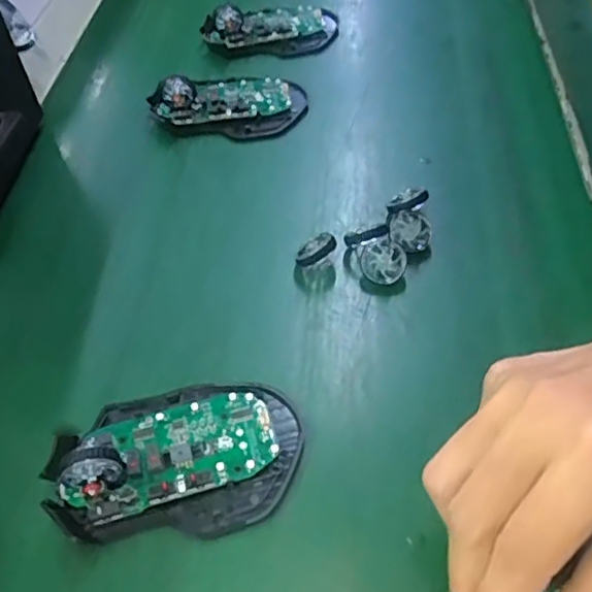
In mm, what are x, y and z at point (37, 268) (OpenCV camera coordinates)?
(-169, -18, 401)

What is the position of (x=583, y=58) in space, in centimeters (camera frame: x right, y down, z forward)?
(23.7, -19.6, 50.3)

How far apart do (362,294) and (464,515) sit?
17.4 cm

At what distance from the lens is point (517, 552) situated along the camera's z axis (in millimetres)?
187

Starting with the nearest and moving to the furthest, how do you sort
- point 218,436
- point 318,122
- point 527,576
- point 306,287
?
point 527,576, point 218,436, point 306,287, point 318,122

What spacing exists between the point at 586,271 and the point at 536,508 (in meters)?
0.223

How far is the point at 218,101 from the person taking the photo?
46.6 cm

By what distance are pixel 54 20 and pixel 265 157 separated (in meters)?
0.310

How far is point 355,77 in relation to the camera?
1.615ft

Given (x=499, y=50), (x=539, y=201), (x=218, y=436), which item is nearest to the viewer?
(x=218, y=436)

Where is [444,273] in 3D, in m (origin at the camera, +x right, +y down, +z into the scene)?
(0.089, -0.013, 0.369)

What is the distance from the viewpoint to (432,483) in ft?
0.701

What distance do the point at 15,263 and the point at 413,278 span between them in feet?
0.841

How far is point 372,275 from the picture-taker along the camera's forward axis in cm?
35.9

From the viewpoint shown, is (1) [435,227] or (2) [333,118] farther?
(2) [333,118]

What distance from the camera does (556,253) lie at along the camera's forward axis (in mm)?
380

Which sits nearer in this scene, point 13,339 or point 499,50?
point 13,339

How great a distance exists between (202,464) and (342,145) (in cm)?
27.0

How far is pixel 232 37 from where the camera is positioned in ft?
1.747

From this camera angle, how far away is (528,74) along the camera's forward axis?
509 millimetres

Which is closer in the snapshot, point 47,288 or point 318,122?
point 47,288

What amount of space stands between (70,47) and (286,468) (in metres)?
0.460

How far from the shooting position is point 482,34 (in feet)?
1.822
